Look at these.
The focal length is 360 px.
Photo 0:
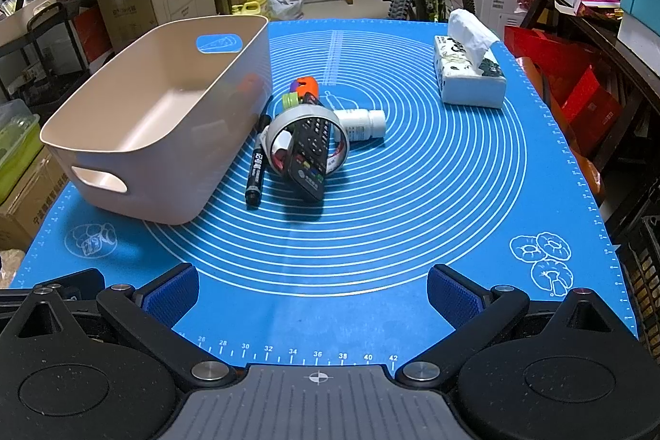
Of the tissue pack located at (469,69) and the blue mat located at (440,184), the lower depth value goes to the blue mat.
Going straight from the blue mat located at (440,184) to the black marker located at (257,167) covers 19.8 cm.
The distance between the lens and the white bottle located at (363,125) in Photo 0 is 40.1 cm.
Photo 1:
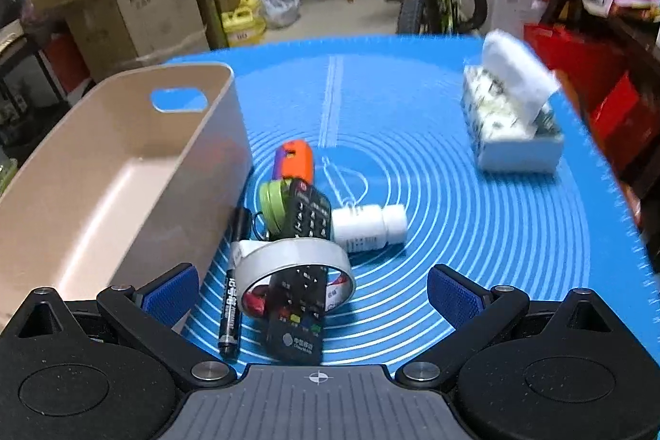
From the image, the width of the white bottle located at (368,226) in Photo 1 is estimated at 3.7 cm.
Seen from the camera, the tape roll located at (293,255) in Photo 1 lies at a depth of 21.3 cm.
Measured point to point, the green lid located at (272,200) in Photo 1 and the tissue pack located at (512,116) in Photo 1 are 24.3 cm apart.
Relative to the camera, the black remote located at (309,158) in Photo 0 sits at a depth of 36.2 cm.
